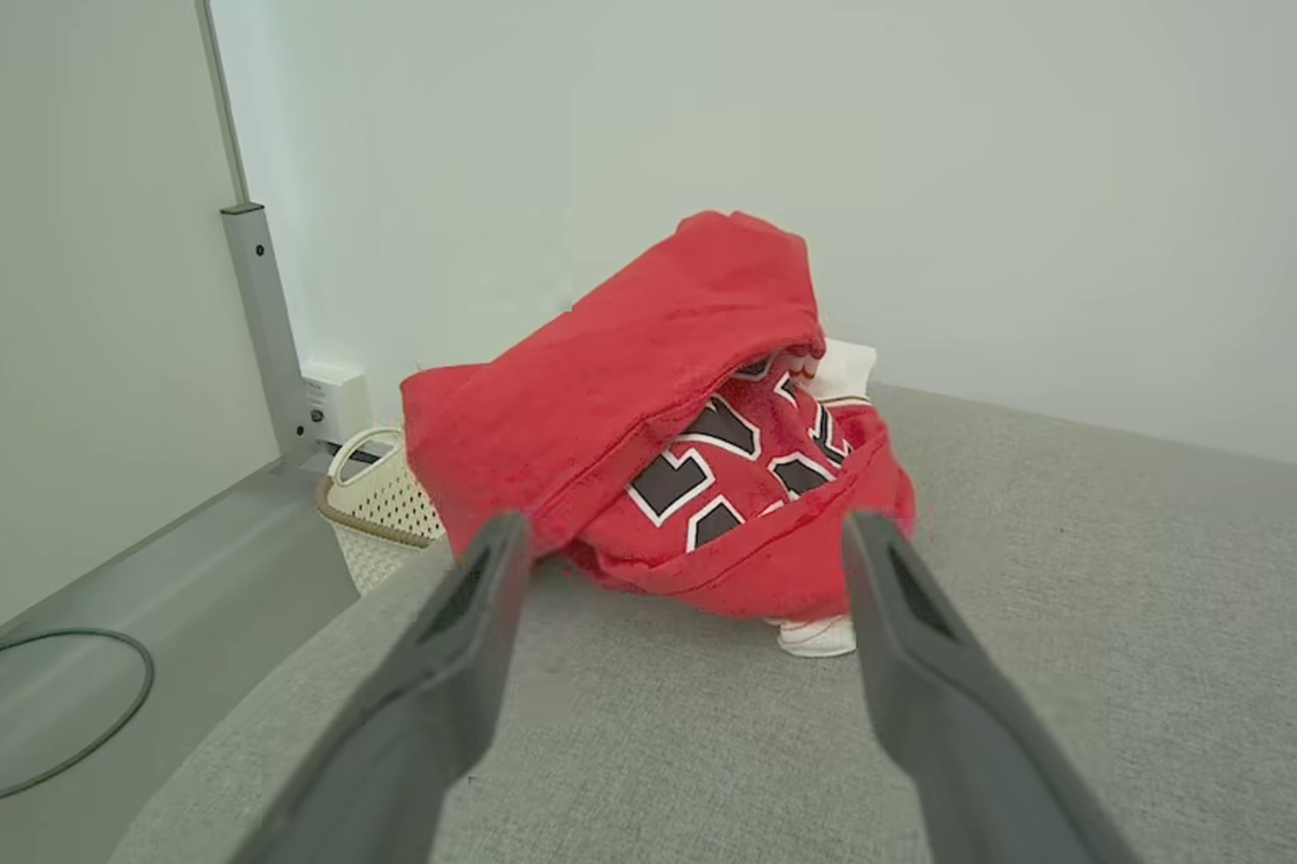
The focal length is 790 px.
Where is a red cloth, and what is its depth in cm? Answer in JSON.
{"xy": [541, 428], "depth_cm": 27.9}
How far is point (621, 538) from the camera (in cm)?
27.3
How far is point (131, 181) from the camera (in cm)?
72.6
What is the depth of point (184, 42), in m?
0.74
